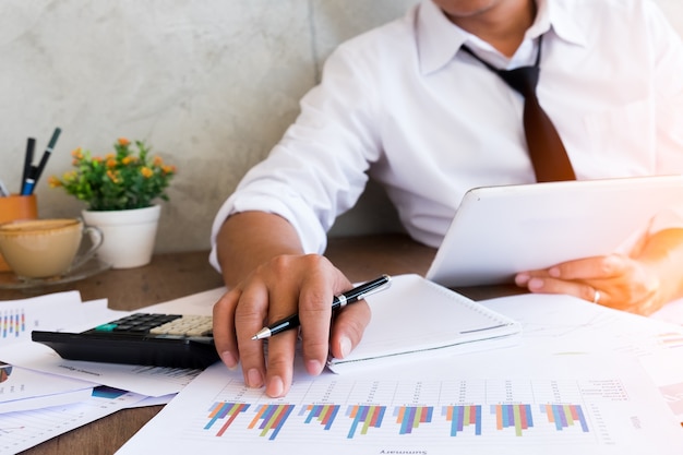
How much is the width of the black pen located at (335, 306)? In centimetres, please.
0.9 centimeters
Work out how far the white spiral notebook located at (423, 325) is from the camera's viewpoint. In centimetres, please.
84.1 centimeters
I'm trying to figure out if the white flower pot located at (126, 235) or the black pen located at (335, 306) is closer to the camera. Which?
the black pen
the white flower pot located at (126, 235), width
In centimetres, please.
9.2 centimeters
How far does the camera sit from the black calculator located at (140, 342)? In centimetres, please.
77.7 centimeters
